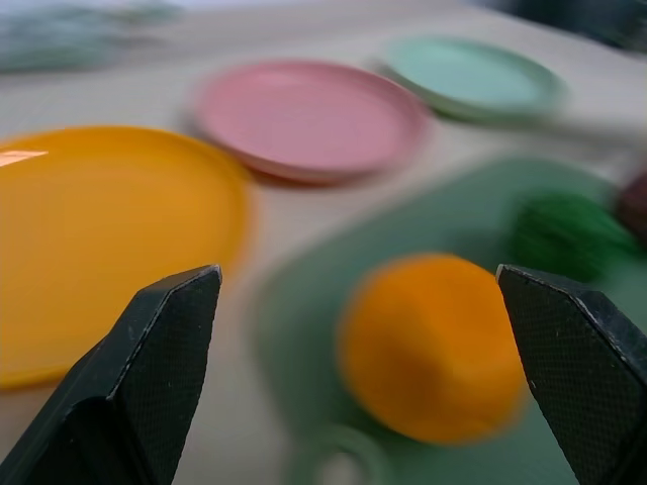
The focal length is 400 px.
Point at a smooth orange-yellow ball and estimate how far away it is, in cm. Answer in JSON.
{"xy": [430, 363], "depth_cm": 12.7}
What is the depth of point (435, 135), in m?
0.352
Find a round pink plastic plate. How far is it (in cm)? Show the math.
Pixel: (304, 120)
Endpoints: (197, 105), (423, 137)
Size in the image = √((423 − 197)² + (137 − 105)²) = 228 px
True size ≈ 18.4 cm
Distance = focal length × true size / size in the image = 400 × 18.4 / 228 = 32.3 cm
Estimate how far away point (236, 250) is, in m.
0.220
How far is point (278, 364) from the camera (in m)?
0.181
